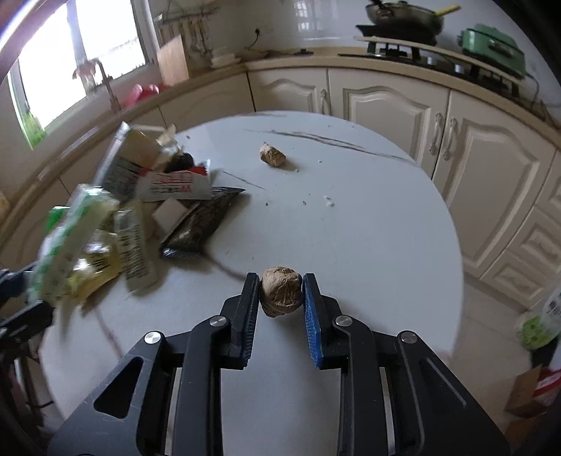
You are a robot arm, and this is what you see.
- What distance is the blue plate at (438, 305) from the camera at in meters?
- I can't see the blue plate here.
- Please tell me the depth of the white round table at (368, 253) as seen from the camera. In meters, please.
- The depth is 0.147 m.
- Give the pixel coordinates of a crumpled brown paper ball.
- (281, 291)
